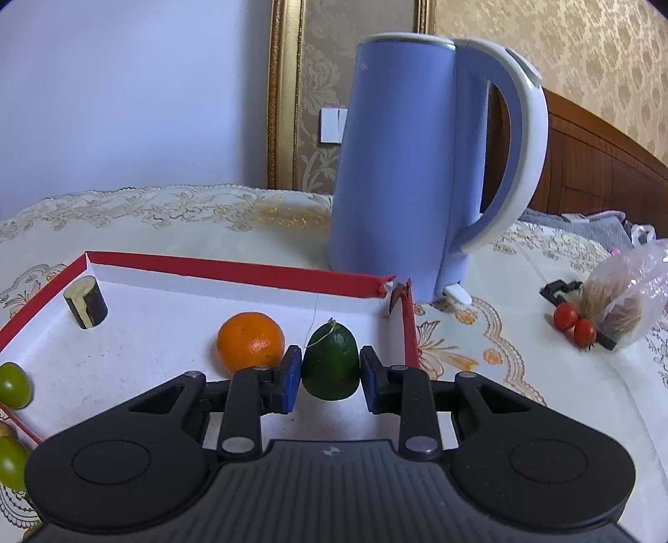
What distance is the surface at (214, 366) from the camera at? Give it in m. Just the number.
0.199
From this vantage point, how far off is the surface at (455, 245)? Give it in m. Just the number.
0.241
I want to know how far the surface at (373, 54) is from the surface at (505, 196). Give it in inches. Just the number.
5.9
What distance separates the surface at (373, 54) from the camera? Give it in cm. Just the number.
20.1
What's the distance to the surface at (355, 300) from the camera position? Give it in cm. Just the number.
24.8
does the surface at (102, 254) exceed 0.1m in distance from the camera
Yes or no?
yes
